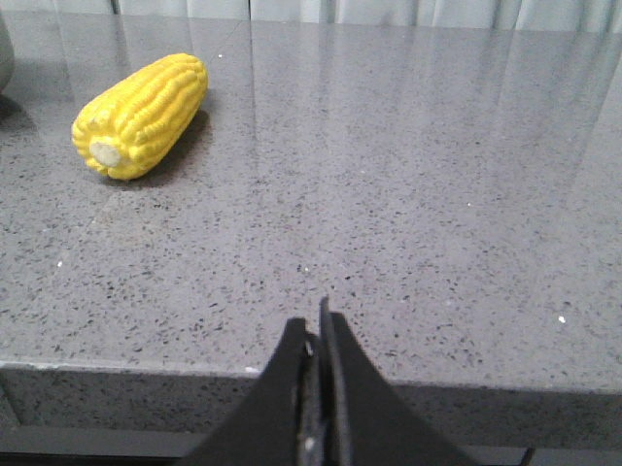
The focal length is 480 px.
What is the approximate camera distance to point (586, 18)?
699 mm

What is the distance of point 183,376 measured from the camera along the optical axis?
176mm

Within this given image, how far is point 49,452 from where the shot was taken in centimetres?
19.8

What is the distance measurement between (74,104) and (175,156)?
13.8cm

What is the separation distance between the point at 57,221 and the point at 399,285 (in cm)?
18.0

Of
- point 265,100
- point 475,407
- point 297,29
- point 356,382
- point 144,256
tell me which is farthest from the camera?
point 297,29

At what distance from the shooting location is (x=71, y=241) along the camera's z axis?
240mm

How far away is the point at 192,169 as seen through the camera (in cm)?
31.0

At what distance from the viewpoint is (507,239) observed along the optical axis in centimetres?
25.4

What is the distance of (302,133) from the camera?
1.194 ft

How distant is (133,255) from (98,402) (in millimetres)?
71

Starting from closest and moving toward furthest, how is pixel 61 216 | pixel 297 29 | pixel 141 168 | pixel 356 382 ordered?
1. pixel 356 382
2. pixel 61 216
3. pixel 141 168
4. pixel 297 29

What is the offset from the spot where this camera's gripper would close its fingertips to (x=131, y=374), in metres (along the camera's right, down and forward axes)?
(-0.067, 0.024, 0.060)

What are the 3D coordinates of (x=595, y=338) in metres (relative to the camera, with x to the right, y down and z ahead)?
(0.117, 0.047, 0.196)

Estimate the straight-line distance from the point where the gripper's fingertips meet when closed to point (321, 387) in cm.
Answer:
1.7

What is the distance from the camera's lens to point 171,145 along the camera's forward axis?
30.7 cm

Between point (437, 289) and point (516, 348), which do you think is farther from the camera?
point (437, 289)

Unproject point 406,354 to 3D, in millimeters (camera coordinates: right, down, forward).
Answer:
(38, 52, 186)

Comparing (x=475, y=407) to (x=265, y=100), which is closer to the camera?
(x=475, y=407)

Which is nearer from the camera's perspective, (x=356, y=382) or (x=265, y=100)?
(x=356, y=382)

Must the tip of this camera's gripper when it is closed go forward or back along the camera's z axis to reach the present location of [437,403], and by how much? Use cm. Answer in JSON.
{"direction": "forward", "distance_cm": 6.3}

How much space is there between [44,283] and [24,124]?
0.202 meters

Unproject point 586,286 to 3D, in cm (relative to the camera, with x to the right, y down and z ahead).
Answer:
(12.9, 3.0, 22.3)

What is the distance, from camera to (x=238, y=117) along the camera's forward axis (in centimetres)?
38.6

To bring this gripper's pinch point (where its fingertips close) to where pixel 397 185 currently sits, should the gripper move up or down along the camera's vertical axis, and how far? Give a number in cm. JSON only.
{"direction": "up", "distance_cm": 5.4}

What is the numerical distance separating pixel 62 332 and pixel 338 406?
0.499ft
